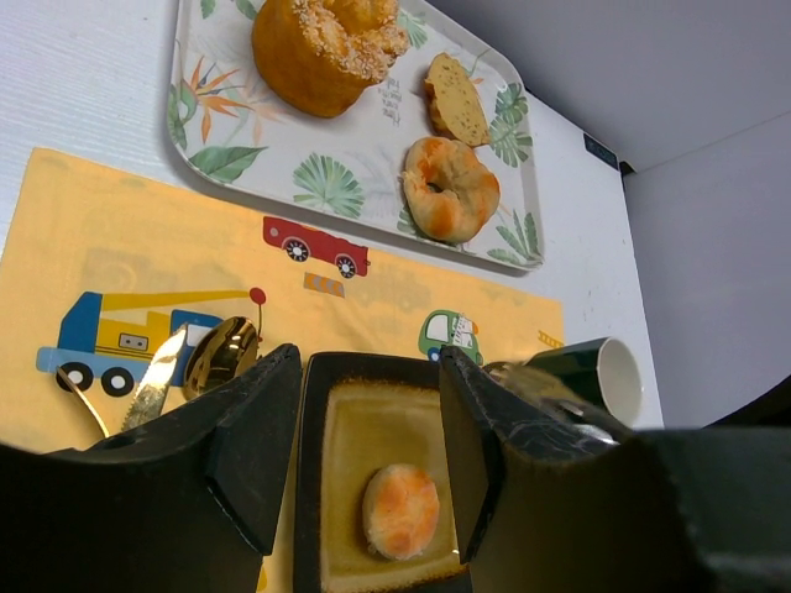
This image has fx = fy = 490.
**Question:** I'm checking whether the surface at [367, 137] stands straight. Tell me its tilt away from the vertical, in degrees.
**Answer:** 88

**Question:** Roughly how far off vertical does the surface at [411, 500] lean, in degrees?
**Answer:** 80

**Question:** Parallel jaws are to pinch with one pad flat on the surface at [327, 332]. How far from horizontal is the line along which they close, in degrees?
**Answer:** 89

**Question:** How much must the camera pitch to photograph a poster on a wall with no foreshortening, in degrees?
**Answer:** 47

